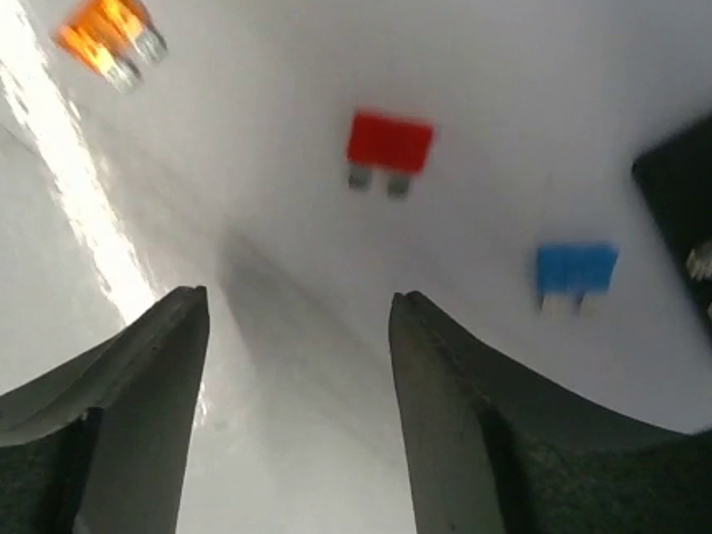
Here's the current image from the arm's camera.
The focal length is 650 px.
Can you confirm the jaws are lined up with the tiny orange fuse at column 109, row 33 to within 3 cm? Write 1 for yes and 0 for no.
0
Side of the red fuse at column 392, row 144 with respect to the end effector: left or right?
right
